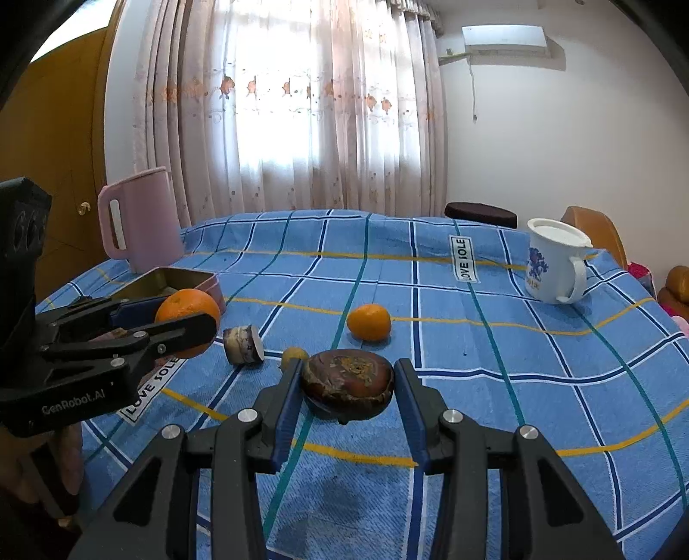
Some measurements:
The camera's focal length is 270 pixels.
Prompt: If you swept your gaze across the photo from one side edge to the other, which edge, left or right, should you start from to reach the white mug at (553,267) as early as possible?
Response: right

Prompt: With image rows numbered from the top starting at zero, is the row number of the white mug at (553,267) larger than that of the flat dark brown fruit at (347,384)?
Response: no

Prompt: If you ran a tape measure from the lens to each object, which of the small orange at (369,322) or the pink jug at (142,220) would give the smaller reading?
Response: the small orange

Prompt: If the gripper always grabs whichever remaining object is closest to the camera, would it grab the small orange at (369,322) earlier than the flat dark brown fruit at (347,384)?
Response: no

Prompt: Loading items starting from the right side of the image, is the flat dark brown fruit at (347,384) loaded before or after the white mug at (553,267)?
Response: after

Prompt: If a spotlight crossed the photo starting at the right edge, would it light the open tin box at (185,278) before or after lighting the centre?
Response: after

